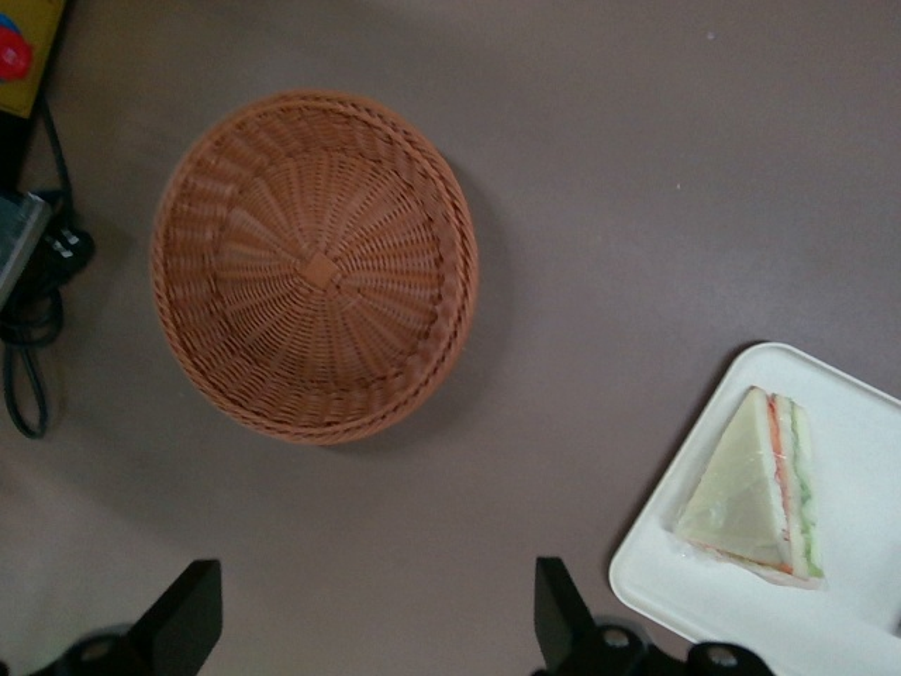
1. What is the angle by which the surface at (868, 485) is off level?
1°.
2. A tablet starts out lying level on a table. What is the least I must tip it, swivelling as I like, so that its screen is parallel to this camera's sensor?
11°.
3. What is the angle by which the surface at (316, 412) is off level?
48°.
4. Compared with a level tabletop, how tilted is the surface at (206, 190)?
57°.
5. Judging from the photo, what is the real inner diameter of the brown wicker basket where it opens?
27 centimetres.
